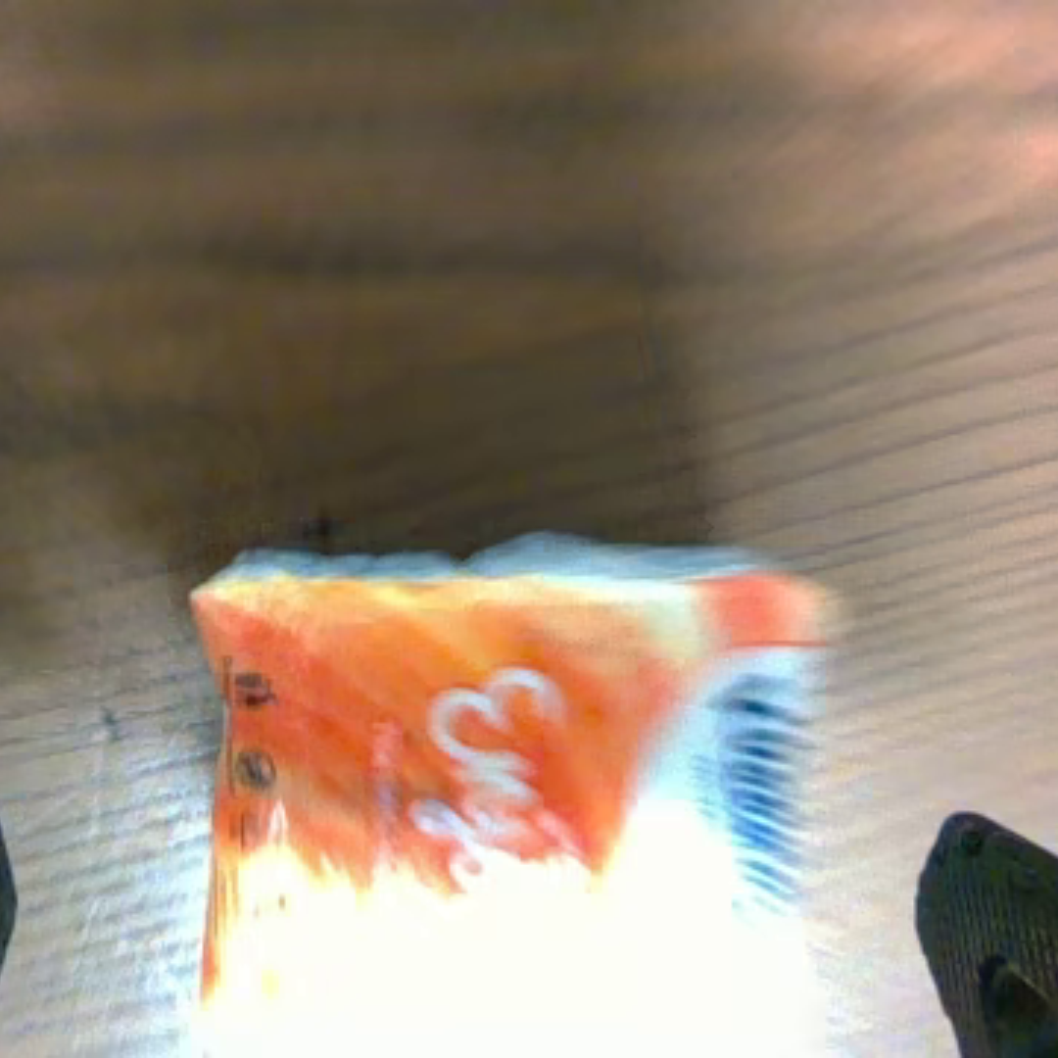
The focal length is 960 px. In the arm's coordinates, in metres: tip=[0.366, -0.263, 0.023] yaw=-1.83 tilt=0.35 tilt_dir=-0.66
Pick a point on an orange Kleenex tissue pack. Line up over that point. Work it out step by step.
Orange Kleenex tissue pack: pixel (518, 739)
Going straight down, the gripper lands at: (448, 868)
Offset right in the picture ≈ 0.006 m
Offset up in the picture ≈ 0.015 m
Picture right, in the arm's axes = (cos(yaw), sin(yaw)) = (cos(-1.83), sin(-1.83)) = (-0.256, -0.967)
Picture up, in the arm's axes = (-sin(yaw), cos(yaw)) = (0.967, -0.256)
Move = offset right × picture right + offset up × picture up = 0.006 × (-0.256, -0.967) + 0.015 × (0.967, -0.256) = (0.013, -0.010) m
Goal = tip + move = (0.366, -0.263) + (0.013, -0.010) = (0.379, -0.273) m
Distance to move = √(0.013² + (-0.010)²) = 0.016 m
Already lined up (within 0.02 m)? 0.016 < 0.02, so yes
